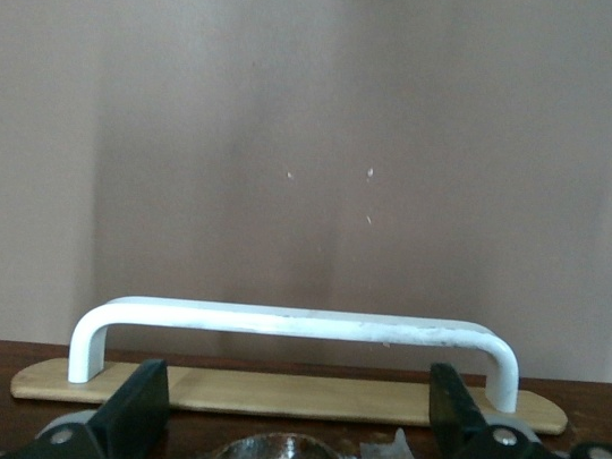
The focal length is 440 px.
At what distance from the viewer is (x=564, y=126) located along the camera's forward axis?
29.0cm

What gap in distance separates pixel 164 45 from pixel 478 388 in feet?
0.906

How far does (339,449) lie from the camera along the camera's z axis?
0.514ft

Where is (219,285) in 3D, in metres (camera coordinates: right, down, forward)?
(-0.061, 0.039, 0.317)

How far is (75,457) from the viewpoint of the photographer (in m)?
0.098

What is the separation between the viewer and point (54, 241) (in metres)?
0.316

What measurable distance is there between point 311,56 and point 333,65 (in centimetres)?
1.6

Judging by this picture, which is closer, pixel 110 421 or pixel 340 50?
pixel 110 421

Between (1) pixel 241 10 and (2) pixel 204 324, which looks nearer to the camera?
(2) pixel 204 324

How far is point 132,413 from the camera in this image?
126 mm

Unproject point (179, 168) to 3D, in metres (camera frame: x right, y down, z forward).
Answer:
(-0.086, -0.042, 0.304)

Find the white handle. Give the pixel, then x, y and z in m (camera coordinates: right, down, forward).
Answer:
(290, 324), at (-0.006, 0.038, 0.178)

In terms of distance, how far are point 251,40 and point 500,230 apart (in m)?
0.215

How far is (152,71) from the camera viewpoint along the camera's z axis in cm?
29.4

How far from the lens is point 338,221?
0.307 metres

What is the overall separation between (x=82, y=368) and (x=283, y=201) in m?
0.162

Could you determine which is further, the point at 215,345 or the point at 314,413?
the point at 215,345

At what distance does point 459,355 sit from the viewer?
0.320 metres
